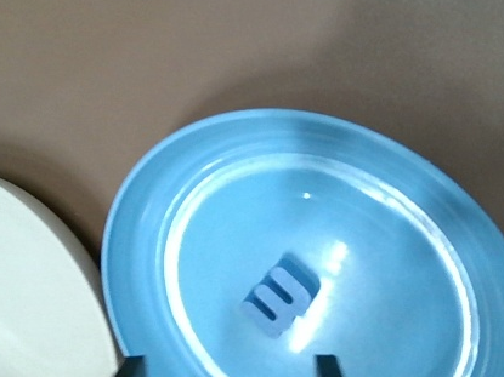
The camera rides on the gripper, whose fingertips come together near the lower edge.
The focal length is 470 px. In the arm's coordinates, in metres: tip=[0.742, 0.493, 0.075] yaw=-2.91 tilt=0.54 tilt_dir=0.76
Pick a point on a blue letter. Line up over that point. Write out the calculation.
Blue letter: pixel (281, 295)
Where the gripper would land: (289, 300)
Offset right in the picture ≈ -0.004 m
Offset up in the picture ≈ 0.001 m
Picture right, in the arm's axes = (cos(yaw), sin(yaw)) = (cos(-2.91), sin(-2.91)) = (-0.973, -0.230)
Picture up, in the arm's axes = (-sin(yaw), cos(yaw)) = (0.230, -0.973)
Move = offset right * picture right + offset up * picture up = -0.004 * (-0.973, -0.230) + 0.001 * (0.230, -0.973) = (0.004, 0.000) m
Target = tip + move = (0.742, 0.493) + (0.004, 0.000) = (0.746, 0.493) m
Distance to move = sqrt(0.004^2 + 0.000^2) = 0.004 m
Lined up before moving (within 0.02 m)? 0.004 < 0.02, so yes
